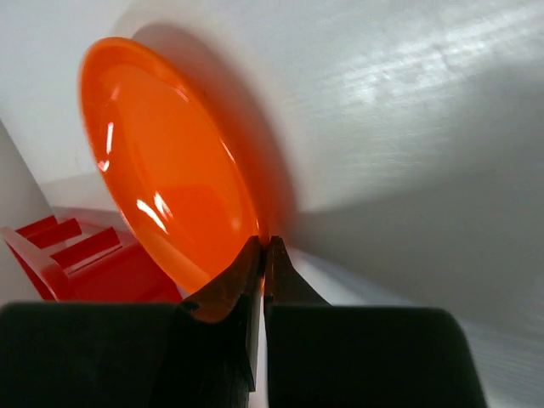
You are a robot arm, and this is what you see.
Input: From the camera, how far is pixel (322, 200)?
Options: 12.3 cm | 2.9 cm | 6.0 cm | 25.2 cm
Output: 12.3 cm
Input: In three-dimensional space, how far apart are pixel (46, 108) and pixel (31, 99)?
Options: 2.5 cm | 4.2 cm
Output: 4.2 cm
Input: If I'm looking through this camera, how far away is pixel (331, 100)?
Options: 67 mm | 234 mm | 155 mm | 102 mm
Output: 102 mm
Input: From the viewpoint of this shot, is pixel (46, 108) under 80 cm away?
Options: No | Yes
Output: Yes
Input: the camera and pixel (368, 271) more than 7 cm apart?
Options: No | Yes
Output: Yes
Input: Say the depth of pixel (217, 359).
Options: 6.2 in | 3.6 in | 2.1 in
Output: 2.1 in
